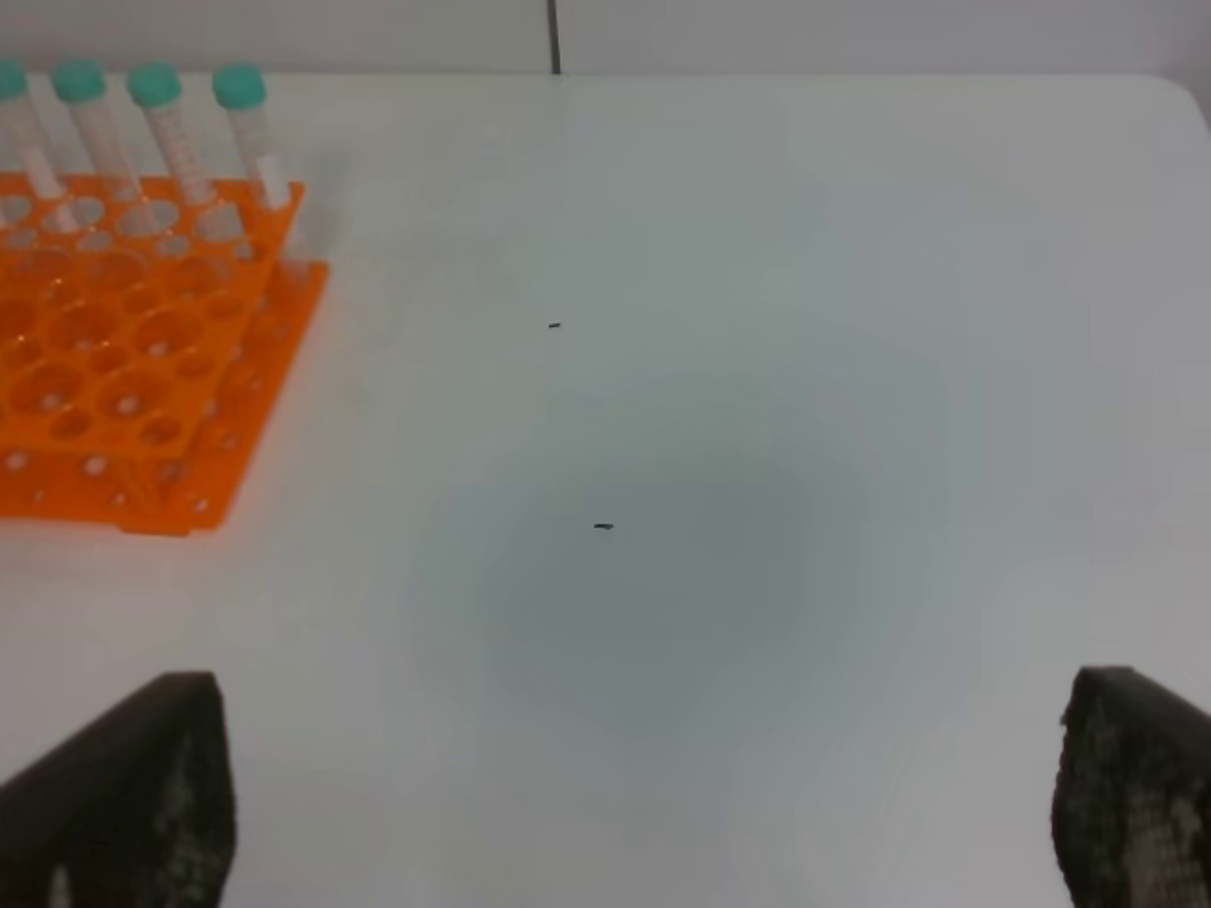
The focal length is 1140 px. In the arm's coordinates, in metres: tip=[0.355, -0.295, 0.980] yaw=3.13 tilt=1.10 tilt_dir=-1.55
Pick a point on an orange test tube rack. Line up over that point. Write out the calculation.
Orange test tube rack: pixel (148, 349)
Spot straight below the gripper: below the picture
Error right in the picture ≈ -0.207 m
Error up in the picture ≈ 0.296 m
Picture right, in the arm's axes = (cos(yaw), sin(yaw)) = (cos(3.13), sin(3.13)) = (-1.000, 0.012)
Picture up, in the arm's axes = (-sin(yaw), cos(yaw)) = (-0.012, -1.000)
Move = error right · picture right + error up · picture up = -0.207 · (-1.000, 0.012) + 0.296 · (-0.012, -1.000) = (0.203, -0.298) m
Goal = tip + move = (0.355, -0.295) + (0.203, -0.298) = (0.558, -0.593) m
Distance to move = √(0.203² + (-0.298)²) = 0.361 m
Lined up before moving (within 0.02 m)? 0.361 ≥ 0.02, so no
